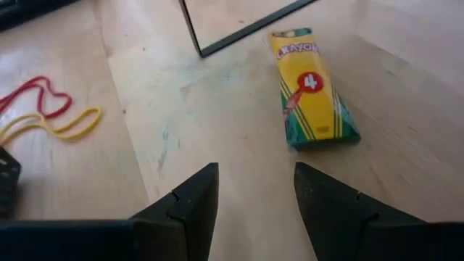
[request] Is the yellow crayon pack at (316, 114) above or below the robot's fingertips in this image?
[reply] above
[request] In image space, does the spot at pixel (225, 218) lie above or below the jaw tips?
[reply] below
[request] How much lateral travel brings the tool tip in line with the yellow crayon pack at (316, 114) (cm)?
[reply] right: 3.3 cm
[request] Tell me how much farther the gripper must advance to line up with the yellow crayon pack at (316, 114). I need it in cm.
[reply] about 2.4 cm
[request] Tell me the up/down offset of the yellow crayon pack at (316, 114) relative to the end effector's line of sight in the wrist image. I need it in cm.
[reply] up: 2.0 cm
